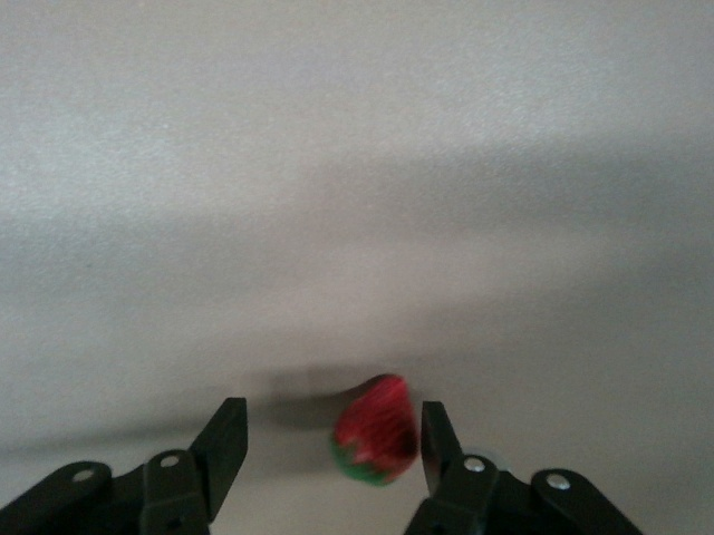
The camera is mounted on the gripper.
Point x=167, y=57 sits 140 millimeters from the camera.
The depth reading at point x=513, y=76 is 148 millimeters.
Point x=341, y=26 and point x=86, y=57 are 83 millimeters apart.
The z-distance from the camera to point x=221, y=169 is 148 millimeters.
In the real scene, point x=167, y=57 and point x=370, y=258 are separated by 95 millimeters, point to point.
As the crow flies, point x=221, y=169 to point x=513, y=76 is 106 millimeters.
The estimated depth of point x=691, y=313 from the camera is 171 millimeters.
